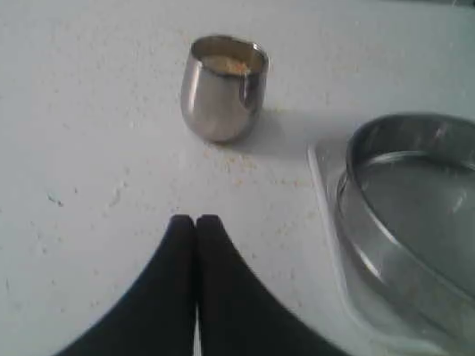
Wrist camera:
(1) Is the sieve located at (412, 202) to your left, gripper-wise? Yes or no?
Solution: no
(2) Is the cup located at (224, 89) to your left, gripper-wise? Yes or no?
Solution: no
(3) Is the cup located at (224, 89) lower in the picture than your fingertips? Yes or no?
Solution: No.
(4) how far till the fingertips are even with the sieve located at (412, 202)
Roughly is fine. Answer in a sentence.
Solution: In the pointing direction, the distance still to close between the jaws and the sieve located at (412, 202) is 8in.
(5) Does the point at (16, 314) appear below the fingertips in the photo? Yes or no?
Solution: Yes.
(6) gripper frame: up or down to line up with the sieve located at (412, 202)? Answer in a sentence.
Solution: In the gripper's own frame, the vertical direction toward the sieve located at (412, 202) is down.
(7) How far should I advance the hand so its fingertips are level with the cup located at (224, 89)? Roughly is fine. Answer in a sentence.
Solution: The cup located at (224, 89) lies ahead of the gripper tips, along the gripper axis, by 9in.
